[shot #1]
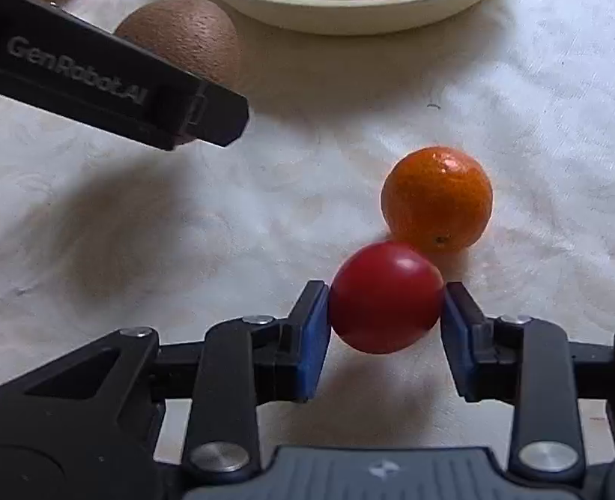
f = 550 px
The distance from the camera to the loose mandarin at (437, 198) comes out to 6.8 inches.
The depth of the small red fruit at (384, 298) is 5.2 inches.
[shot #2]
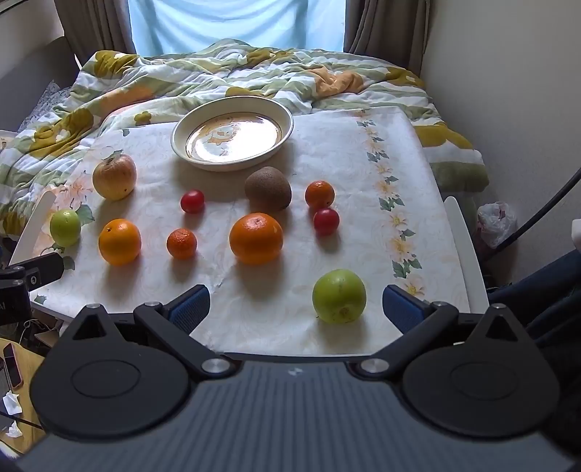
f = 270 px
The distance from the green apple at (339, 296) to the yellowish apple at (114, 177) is 12.9 inches.
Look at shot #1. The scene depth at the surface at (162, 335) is 7.4 inches.
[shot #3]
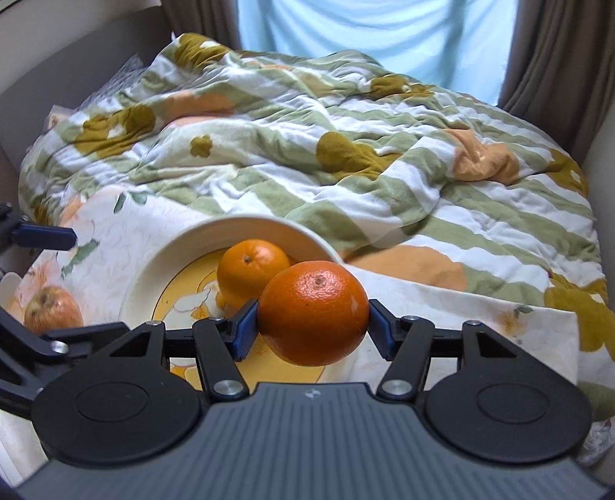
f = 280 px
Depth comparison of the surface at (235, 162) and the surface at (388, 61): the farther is the surface at (388, 61).
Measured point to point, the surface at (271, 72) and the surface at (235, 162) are 13.6 inches apart.
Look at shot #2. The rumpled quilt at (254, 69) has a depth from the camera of 41.3 inches.
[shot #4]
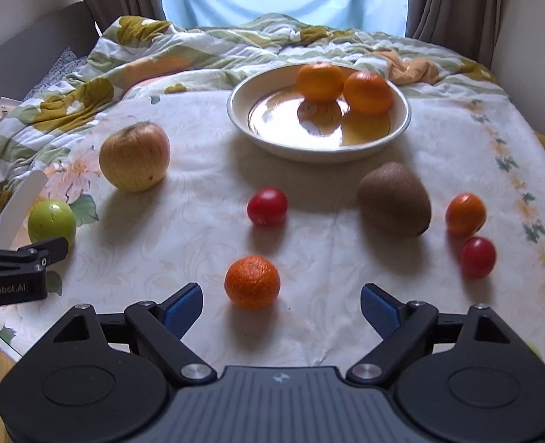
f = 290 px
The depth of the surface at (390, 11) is 43.8 inches.
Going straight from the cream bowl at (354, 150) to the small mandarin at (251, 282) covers 5.4 inches.
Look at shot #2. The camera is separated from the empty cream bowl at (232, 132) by 17.2 inches.
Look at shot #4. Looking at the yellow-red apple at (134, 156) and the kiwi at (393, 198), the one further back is the yellow-red apple.
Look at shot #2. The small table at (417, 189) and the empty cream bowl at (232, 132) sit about 12.3 inches from each other.
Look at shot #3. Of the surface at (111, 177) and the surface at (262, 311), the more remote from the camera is the surface at (111, 177).
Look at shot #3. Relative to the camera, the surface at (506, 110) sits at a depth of 36.0 inches.
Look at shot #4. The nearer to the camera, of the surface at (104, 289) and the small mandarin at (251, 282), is the small mandarin at (251, 282).
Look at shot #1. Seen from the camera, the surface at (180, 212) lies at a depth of 8.5 inches.
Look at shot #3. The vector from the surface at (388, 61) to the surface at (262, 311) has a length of 53.1 inches.
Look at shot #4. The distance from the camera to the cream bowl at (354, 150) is 9.0 inches.
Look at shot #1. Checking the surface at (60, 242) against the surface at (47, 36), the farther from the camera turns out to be the surface at (60, 242).
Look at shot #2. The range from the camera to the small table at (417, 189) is 14.4 inches.
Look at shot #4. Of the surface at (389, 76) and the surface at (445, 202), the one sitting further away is the surface at (389, 76).
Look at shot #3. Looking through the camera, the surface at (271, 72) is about 30.1 inches away.
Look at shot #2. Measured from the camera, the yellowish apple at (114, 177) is 12.4 inches away.
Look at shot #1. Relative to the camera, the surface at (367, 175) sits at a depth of 8.5 inches.
